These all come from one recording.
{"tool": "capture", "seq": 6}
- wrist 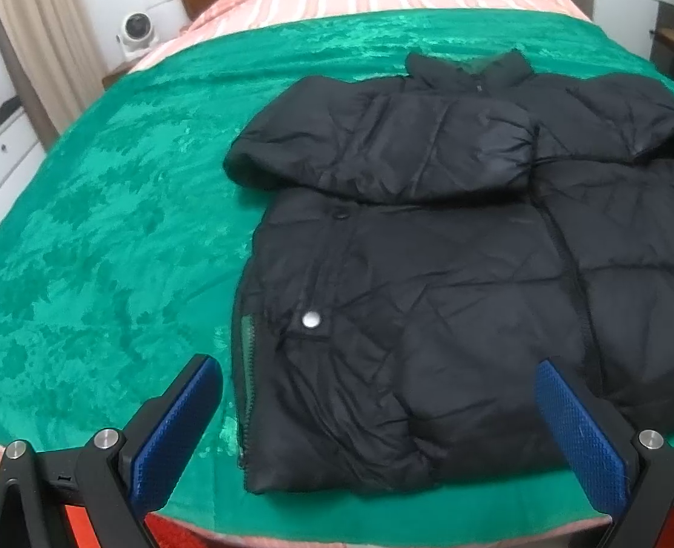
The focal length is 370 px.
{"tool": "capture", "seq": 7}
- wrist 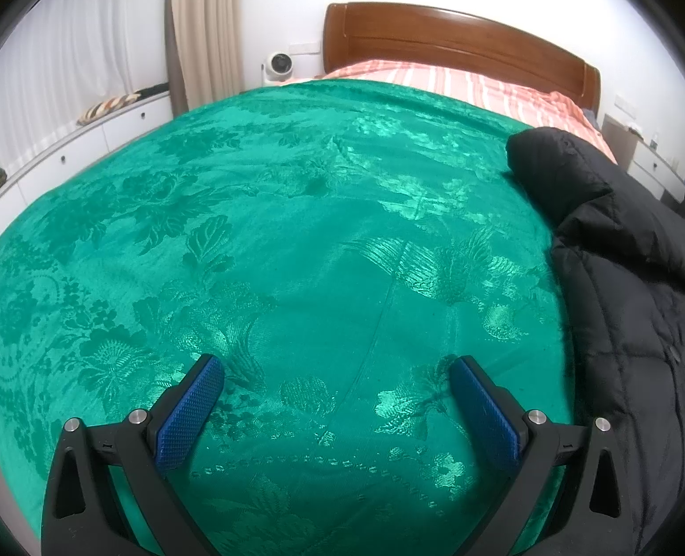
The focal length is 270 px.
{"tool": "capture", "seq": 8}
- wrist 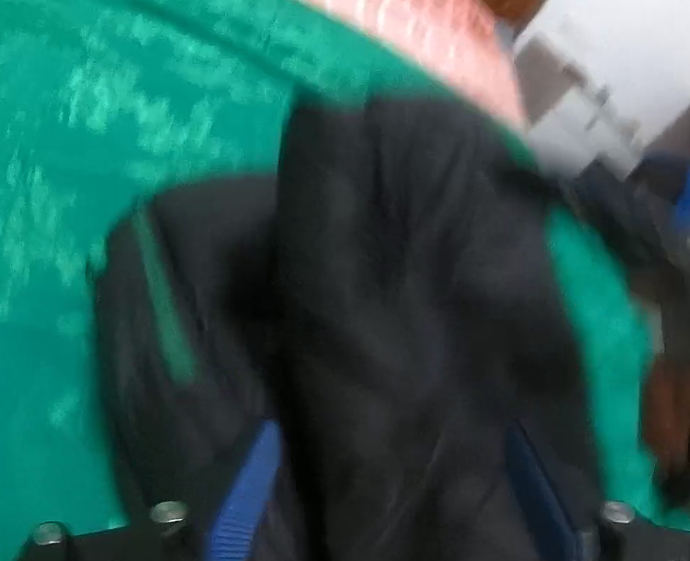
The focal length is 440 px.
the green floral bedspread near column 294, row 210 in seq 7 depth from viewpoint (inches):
8.0
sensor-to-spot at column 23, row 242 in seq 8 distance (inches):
9.1
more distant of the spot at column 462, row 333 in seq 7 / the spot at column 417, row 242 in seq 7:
spot at column 417, row 242 in seq 7
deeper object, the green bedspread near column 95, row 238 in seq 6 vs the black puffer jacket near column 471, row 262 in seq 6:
green bedspread
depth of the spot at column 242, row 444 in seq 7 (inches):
3.7
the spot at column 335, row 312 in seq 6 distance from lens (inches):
10.8
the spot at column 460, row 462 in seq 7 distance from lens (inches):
3.5
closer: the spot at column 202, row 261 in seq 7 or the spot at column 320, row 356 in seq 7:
spot at column 320, row 356 in seq 7
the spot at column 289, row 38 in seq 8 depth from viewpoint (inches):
26.2
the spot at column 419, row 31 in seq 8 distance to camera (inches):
50.9
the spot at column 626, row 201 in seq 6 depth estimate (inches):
10.2
